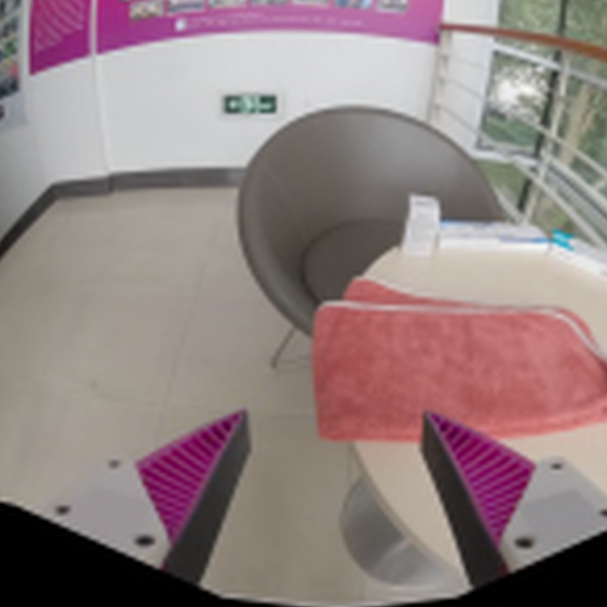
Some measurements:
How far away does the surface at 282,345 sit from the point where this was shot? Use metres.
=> 1.40
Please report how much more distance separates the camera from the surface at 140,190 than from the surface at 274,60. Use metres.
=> 0.59
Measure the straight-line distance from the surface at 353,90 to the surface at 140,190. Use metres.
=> 1.65
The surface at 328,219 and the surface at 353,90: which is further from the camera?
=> surface at 353,90
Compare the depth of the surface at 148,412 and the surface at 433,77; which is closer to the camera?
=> surface at 148,412
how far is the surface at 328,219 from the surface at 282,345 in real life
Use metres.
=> 0.54
